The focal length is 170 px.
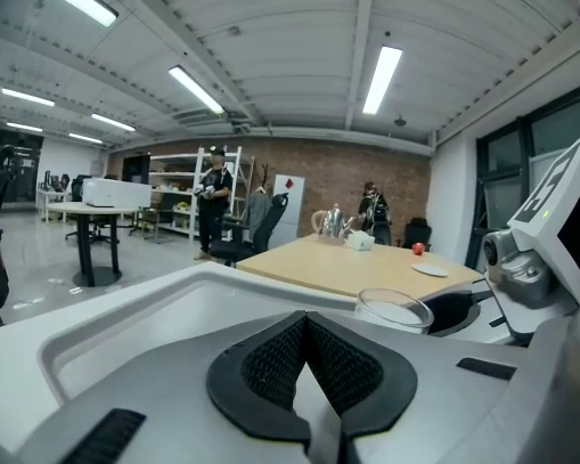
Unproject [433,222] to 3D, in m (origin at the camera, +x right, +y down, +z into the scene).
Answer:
(2.716, -0.155, 2.664)

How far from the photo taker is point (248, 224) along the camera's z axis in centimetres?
330.1

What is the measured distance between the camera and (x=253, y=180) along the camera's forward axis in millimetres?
3735

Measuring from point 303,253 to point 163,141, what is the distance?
19.118ft

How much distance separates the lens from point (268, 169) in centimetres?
364.0

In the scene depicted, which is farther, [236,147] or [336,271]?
[236,147]

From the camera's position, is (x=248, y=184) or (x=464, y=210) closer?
(x=464, y=210)

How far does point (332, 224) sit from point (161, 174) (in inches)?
175.44

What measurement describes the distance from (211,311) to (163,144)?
6105 mm

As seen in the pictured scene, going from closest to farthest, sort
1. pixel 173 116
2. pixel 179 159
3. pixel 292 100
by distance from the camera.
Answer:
1. pixel 292 100
2. pixel 173 116
3. pixel 179 159

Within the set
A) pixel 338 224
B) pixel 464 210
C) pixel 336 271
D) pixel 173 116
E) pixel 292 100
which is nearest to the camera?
pixel 336 271

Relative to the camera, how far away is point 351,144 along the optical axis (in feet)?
10.452

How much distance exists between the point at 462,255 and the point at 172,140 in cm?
706.7

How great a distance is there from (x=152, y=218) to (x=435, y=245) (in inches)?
214.12

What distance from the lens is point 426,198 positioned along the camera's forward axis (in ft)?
9.616

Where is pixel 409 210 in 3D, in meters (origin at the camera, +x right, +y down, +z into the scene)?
(2.435, -0.433, 3.047)

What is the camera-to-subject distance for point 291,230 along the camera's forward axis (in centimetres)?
304.8

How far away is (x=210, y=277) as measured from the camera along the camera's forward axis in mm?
274

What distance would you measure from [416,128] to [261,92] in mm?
2954

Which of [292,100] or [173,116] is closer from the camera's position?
[292,100]

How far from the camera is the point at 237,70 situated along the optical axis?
6.273 feet

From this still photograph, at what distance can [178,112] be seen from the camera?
2848mm

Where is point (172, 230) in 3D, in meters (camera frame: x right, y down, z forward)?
(-2.929, -0.011, 3.913)
